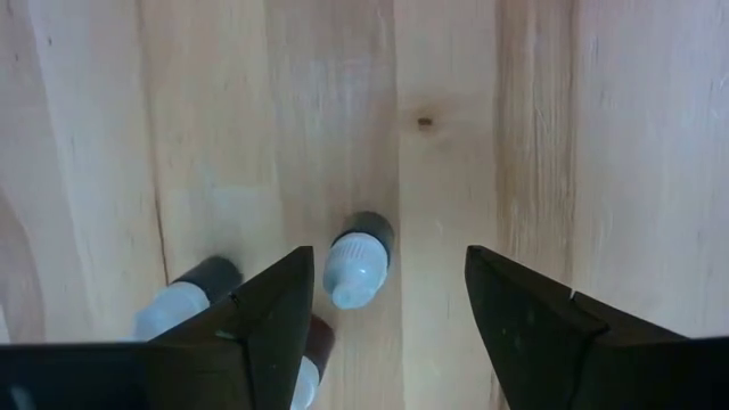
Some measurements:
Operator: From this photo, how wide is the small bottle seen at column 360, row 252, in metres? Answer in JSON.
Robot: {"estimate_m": 0.017}
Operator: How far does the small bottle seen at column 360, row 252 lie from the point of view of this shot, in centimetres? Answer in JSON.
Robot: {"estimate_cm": 10.4}
